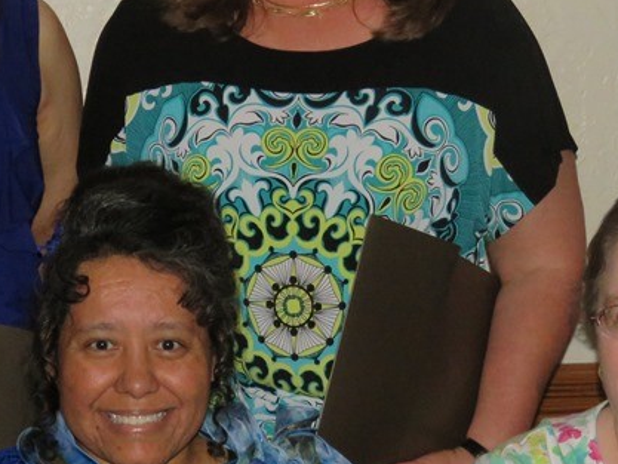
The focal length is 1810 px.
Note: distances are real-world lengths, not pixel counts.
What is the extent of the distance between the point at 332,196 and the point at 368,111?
4.9 inches

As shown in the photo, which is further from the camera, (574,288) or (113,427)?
(574,288)

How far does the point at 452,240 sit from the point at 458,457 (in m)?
0.29

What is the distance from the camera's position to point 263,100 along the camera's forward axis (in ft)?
7.95

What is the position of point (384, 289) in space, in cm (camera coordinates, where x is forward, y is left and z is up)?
(233, -10, -7)

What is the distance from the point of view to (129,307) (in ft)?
6.98

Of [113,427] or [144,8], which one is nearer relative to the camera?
[113,427]

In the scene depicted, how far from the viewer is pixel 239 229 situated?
238cm

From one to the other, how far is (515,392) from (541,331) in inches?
3.6

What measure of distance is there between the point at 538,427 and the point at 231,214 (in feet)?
1.59

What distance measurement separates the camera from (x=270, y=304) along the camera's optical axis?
2.37 meters

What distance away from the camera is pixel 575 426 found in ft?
7.34

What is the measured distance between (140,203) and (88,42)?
1040 millimetres

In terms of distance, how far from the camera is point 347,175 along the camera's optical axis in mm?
2382

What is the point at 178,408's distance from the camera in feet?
6.99

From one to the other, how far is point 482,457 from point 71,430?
1.63 feet

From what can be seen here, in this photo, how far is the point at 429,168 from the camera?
2414 mm

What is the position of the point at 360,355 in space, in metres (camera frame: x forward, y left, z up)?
(2.34, -0.07, -0.16)

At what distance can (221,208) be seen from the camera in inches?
94.2

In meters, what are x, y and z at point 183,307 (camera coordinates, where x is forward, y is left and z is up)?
(2.14, 0.15, -0.09)
